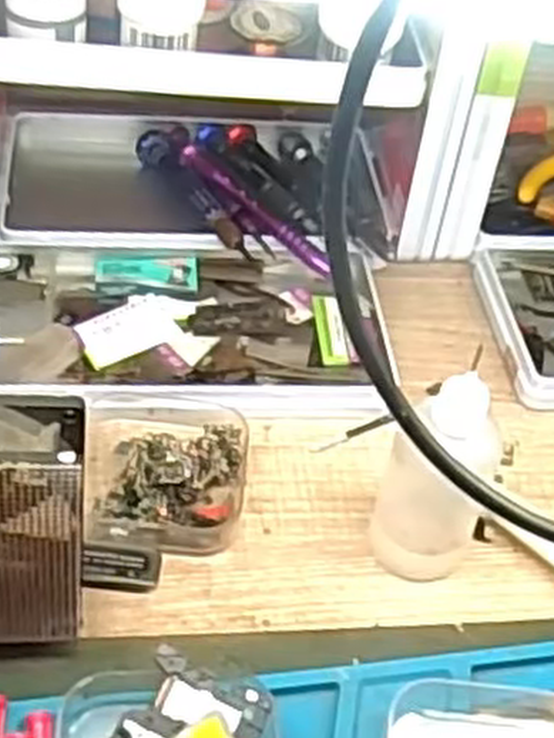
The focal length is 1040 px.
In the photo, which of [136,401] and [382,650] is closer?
[382,650]

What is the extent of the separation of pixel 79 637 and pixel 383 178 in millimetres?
284

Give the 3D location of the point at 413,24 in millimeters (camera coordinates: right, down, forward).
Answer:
(55, -139, 423)

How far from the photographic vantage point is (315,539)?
1.228ft

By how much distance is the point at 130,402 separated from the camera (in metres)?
0.40

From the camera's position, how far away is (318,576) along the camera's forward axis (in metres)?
0.36

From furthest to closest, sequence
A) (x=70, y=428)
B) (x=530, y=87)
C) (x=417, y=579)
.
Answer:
(x=530, y=87)
(x=417, y=579)
(x=70, y=428)

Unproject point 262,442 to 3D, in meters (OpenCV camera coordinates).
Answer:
(-0.006, 0.029, 0.406)

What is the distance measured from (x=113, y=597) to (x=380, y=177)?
26.6 centimetres

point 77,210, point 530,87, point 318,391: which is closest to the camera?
point 318,391

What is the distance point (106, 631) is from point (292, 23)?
9.95 inches

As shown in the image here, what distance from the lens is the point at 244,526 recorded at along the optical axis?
14.73 inches

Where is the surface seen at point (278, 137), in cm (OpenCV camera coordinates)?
(0.1, -12.1, 54.2)

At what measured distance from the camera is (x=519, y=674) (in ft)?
1.09

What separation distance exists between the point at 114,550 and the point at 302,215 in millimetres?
196

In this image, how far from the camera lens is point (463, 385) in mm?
328

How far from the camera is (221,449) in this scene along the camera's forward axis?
381 mm

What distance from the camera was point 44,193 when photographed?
504mm

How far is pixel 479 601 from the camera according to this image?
1.186 feet

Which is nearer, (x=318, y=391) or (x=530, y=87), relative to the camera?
(x=318, y=391)

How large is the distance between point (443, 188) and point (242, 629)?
22.3 centimetres

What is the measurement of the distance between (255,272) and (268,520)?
13.8 centimetres
